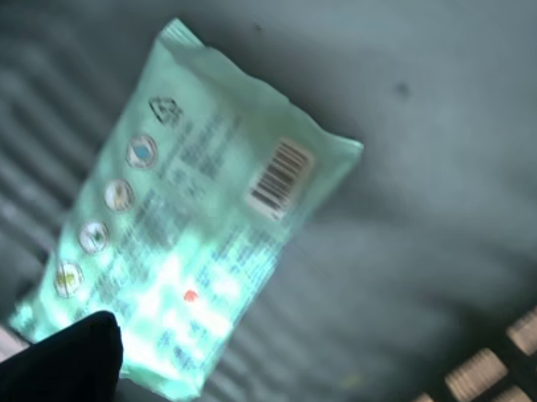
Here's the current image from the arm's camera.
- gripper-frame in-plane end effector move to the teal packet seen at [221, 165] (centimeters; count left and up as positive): [4.1, 0.8]
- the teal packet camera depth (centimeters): 16.1
